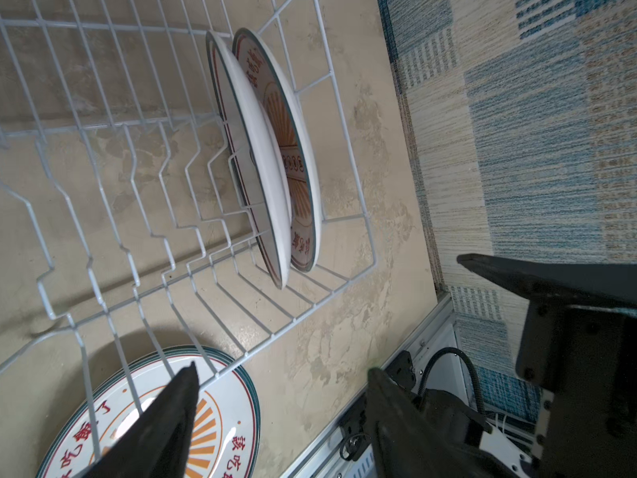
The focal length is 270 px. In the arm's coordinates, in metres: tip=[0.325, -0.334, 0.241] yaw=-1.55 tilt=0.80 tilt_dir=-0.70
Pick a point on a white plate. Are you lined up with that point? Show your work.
White plate: pixel (270, 83)
Spot straight below the gripper: (156, 305)
Gap right in the image ≈ 0.031 m
Gap up in the image ≈ 0.145 m
Image right, in the arm's axes = (cos(yaw), sin(yaw)) = (cos(-1.55), sin(-1.55)) = (0.021, -1.000)
Image up, in the arm's axes = (-sin(yaw), cos(yaw)) = (1.000, 0.021)
Move = gap right * image right + gap up * image up = 0.031 * (0.021, -1.000) + 0.145 * (1.000, 0.021) = (0.146, -0.028) m
New position = tip + move = (0.325, -0.334) + (0.146, -0.028) = (0.471, -0.362) m
Length of the move = sqrt(0.146^2 + (-0.028)^2) = 0.149 m
Lined up (within 0.02 m)? 0.149 >= 0.02, so no
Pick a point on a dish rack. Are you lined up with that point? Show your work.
Dish rack: pixel (186, 122)
Spot straight below the gripper: (156, 305)
Gap right in the image ≈ 0.021 m
Gap up in the image ≈ 0.186 m
Image right, in the arm's axes = (cos(yaw), sin(yaw)) = (cos(-1.55), sin(-1.55)) = (0.021, -1.000)
Image up, in the arm's axes = (-sin(yaw), cos(yaw)) = (1.000, 0.021)
Move = gap right * image right + gap up * image up = 0.021 * (0.021, -1.000) + 0.186 * (1.000, 0.021) = (0.186, -0.017) m
New position = tip + move = (0.325, -0.334) + (0.186, -0.017) = (0.511, -0.351) m
Length of the move = sqrt(0.186^2 + (-0.017)^2) = 0.187 m
Lined up (within 0.02 m)? 0.187 >= 0.02, so no
